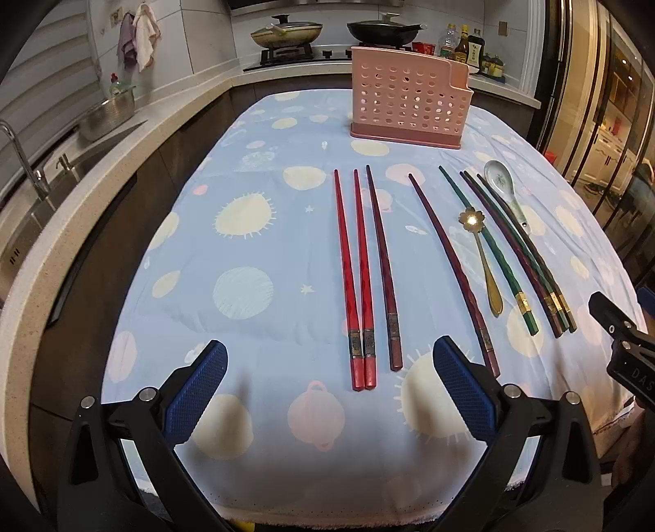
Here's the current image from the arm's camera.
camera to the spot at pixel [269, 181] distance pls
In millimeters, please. Around 281 mm
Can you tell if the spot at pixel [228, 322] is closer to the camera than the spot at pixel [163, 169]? Yes
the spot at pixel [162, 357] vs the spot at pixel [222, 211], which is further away The spot at pixel [222, 211]
